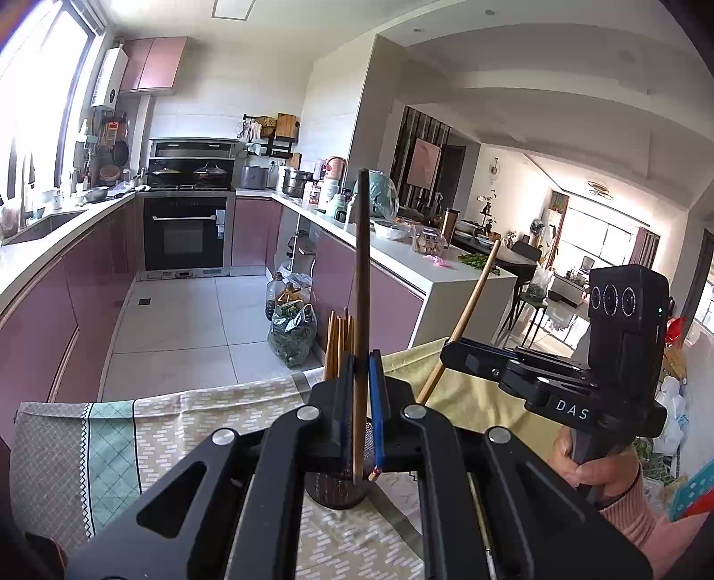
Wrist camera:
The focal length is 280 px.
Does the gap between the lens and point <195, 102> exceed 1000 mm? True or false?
True.
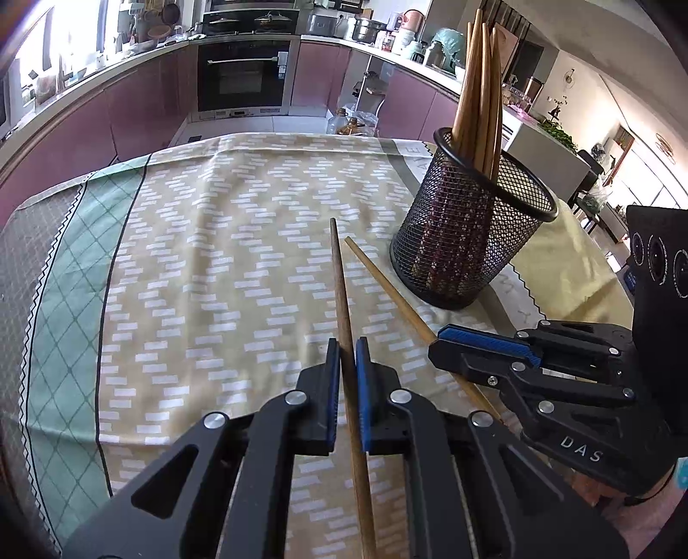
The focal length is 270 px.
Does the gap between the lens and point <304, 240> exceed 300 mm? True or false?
False.
